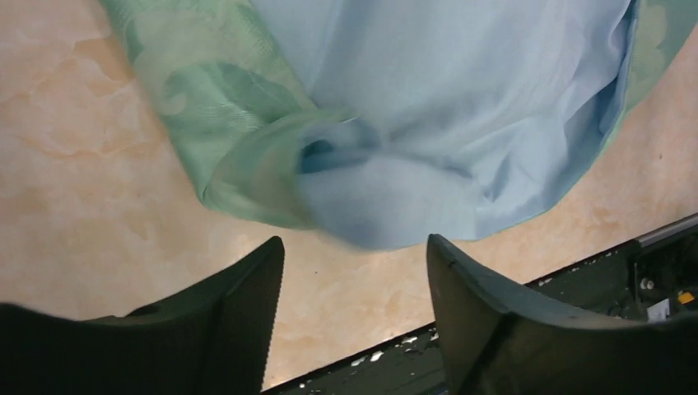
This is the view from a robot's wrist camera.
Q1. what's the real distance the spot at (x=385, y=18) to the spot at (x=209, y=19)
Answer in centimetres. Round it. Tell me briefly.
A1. Between the spot at (x=385, y=18) and the spot at (x=209, y=19), the distance is 12 centimetres.

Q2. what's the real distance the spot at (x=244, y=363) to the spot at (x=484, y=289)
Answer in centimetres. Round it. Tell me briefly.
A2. Between the spot at (x=244, y=363) and the spot at (x=484, y=289), the distance is 7 centimetres.

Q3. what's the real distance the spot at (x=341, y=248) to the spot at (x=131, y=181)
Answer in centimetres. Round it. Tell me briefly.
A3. Between the spot at (x=341, y=248) and the spot at (x=131, y=181), the distance is 14 centimetres.

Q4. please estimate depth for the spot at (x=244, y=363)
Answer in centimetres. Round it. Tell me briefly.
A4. From the lens, the spot at (x=244, y=363) is about 10 centimetres away.

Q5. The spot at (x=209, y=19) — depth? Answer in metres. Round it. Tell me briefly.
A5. Looking through the camera, the spot at (x=209, y=19) is about 0.21 metres away.

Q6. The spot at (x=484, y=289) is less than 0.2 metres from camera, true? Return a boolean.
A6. true

